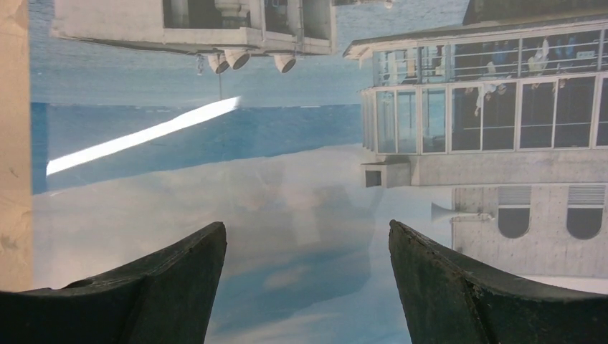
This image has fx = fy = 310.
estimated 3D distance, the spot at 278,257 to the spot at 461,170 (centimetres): 12.0
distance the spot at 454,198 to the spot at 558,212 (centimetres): 5.8
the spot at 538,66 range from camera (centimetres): 16.4
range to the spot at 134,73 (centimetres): 19.3
